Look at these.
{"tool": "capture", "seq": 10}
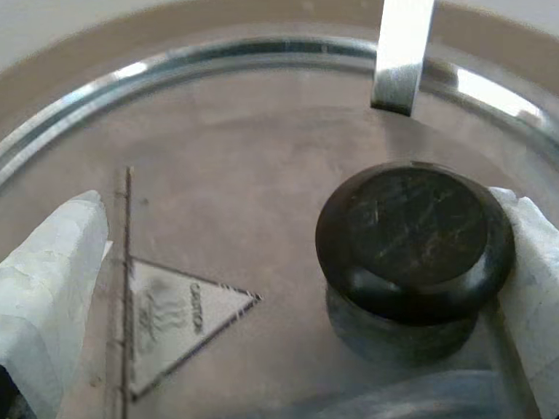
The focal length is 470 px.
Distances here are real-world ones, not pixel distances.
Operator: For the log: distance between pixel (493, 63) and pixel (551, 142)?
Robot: 1.7 inches
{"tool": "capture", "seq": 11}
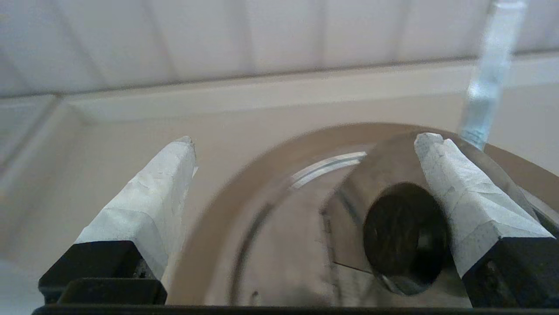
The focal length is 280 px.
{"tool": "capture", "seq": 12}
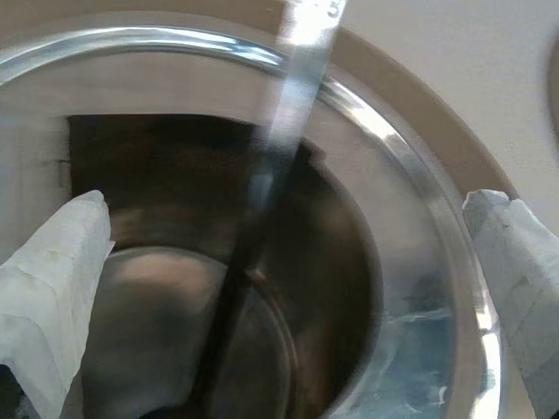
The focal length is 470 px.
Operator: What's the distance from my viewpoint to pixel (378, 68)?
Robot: 10.7 inches
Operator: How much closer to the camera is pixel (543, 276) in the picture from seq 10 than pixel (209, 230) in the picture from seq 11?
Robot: 3.4 inches
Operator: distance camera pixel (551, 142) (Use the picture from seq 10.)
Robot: 7.1 inches
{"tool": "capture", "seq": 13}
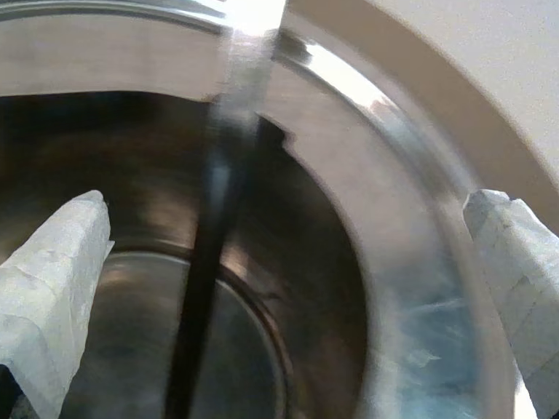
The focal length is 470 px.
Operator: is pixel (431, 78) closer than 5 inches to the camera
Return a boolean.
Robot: False
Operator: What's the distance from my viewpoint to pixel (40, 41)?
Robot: 6.5 inches
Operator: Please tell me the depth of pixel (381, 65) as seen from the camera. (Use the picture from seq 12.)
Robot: 10.7 inches
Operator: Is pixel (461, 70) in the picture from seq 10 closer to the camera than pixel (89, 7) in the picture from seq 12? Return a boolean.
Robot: True
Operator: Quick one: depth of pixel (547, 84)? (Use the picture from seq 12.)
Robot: 12.2 inches
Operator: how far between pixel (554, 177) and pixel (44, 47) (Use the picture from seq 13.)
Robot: 8.3 inches
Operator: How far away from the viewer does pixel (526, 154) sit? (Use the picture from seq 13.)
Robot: 8.2 inches
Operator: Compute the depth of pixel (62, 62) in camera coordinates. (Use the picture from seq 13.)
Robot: 6.6 inches
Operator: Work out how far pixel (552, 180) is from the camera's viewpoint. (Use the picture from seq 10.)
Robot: 6.8 inches
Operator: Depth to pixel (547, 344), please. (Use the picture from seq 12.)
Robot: 3.7 inches
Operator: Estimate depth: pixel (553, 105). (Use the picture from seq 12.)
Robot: 11.9 inches
